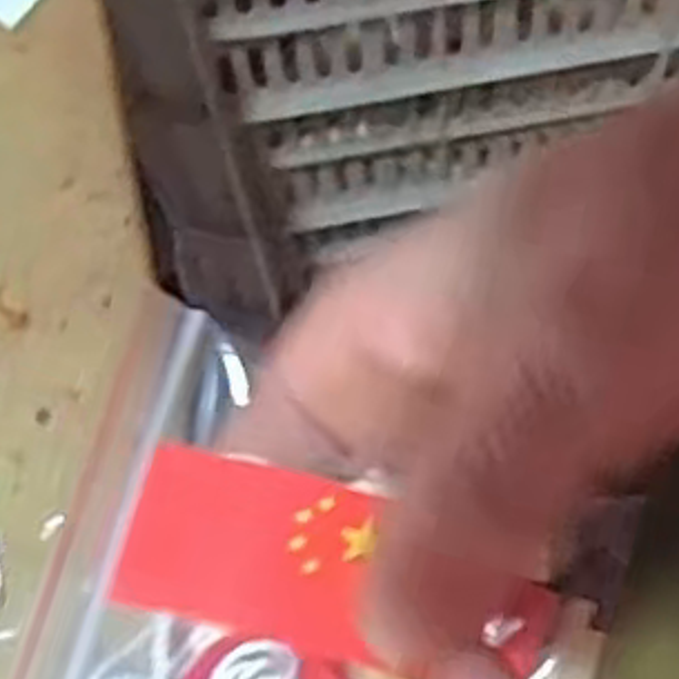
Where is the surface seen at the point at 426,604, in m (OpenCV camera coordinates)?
(0.013, 0.040, 0.204)

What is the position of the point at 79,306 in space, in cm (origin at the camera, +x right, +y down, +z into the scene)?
(-5.9, -0.7, 32.3)

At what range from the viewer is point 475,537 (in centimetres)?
20.5

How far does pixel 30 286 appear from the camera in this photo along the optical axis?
32.8cm

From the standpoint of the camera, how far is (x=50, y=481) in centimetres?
30.9

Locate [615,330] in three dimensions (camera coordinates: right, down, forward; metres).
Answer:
(0.043, -0.001, 0.213)

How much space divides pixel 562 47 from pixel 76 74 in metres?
0.296

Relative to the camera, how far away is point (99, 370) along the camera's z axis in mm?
315

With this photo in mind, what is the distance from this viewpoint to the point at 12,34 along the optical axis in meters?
0.350

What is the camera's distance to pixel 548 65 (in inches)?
23.39

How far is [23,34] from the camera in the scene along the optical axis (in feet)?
1.146

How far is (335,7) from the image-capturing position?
540 millimetres

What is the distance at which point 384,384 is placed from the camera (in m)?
0.239
